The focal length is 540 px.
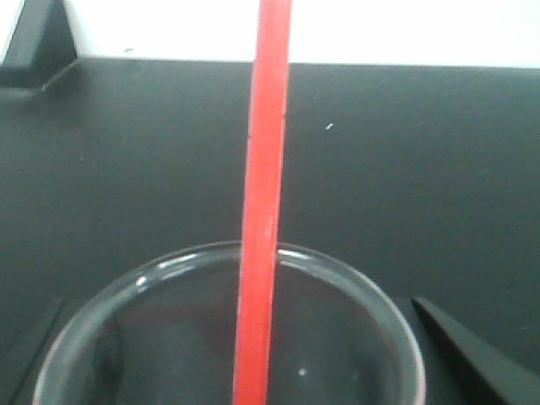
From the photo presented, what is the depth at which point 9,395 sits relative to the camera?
3.18 inches

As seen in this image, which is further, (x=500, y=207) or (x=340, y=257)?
(x=500, y=207)

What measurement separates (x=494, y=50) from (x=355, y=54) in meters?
0.126

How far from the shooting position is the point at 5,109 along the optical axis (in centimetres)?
48.0

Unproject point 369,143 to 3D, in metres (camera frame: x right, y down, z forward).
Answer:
(0.076, -0.045, 0.416)

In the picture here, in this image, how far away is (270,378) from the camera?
0.121 m

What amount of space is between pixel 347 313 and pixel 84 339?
49 millimetres

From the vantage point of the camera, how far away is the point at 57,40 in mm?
540

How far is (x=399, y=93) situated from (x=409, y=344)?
419 millimetres

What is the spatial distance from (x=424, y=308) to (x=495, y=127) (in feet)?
1.190

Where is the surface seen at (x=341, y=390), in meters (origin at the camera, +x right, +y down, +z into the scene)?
(0.014, 0.037, 0.108)

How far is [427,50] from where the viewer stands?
523 mm

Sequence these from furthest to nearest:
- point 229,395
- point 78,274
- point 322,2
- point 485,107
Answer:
point 322,2 > point 485,107 > point 78,274 > point 229,395

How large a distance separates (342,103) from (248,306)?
1.323ft

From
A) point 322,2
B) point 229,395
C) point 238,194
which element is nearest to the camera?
point 229,395

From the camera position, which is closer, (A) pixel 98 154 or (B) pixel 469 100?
(A) pixel 98 154

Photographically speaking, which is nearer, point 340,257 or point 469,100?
point 340,257

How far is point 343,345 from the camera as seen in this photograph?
107 millimetres

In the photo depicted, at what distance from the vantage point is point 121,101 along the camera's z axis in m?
0.489

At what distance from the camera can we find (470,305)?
282 millimetres

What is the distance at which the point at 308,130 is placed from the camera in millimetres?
433

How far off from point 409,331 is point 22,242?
0.287 metres

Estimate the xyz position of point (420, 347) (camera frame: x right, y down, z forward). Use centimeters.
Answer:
(2.6, 2.6, 9.8)
